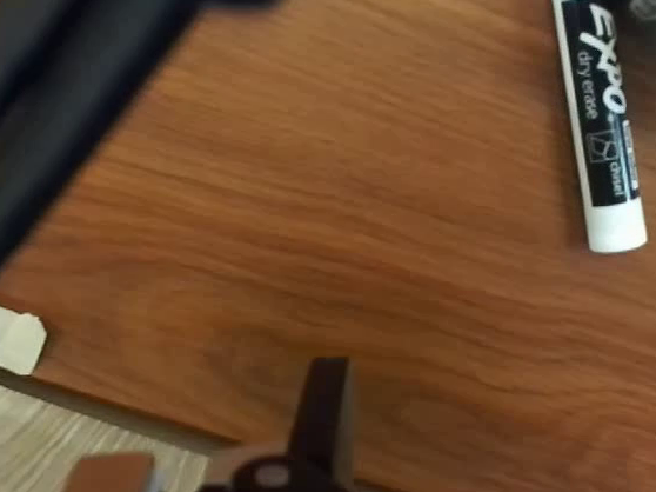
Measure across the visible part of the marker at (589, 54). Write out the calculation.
Actual span ≈ 1.8 cm
Endpoints: (558, 59), (615, 50)
Apparent span = √((615 − 558)² + (59 − 50)²) = 58 px
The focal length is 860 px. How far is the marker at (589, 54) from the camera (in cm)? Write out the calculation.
Depth = focal length × actual span ÷ apparent span = 860 × 1.8 ÷ 58 = 26.7 cm
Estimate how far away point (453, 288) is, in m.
0.302
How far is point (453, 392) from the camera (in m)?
0.312
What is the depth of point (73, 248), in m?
0.294
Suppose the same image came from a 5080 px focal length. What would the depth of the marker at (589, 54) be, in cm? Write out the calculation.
Depth = focal length × actual span ÷ apparent span = 5080 × 1.8 ÷ 58 = 157.7 cm
